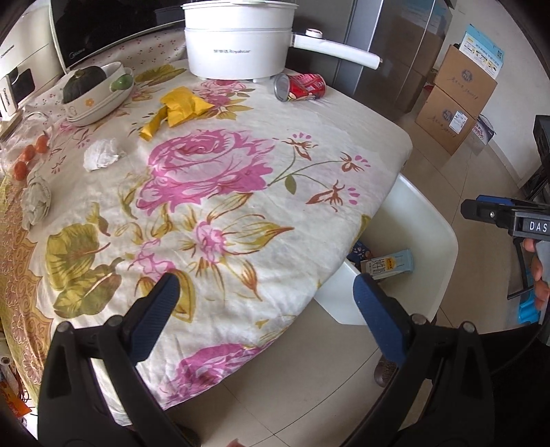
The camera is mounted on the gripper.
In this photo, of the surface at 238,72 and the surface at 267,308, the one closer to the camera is the surface at 267,308.
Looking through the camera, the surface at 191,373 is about 13.8 cm away.
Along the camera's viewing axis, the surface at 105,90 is 24.4 cm out.
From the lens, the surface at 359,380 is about 36.7 cm away.
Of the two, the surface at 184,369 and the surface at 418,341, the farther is the surface at 184,369.
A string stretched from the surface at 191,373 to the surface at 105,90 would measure 44.0 cm.
